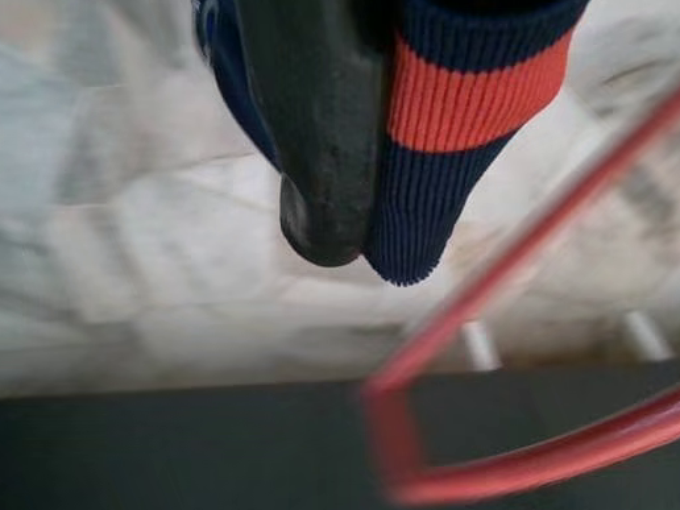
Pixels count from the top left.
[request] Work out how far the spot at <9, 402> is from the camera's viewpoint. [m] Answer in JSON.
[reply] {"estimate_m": 0.836}
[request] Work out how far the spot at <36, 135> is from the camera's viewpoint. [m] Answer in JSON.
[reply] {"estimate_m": 0.825}
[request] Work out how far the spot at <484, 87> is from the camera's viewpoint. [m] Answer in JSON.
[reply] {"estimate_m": 0.063}
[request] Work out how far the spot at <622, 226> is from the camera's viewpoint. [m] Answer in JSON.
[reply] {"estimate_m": 1.013}
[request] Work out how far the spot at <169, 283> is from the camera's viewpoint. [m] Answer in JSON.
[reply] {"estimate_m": 1.000}
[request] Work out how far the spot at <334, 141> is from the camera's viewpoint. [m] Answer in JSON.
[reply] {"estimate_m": 0.067}
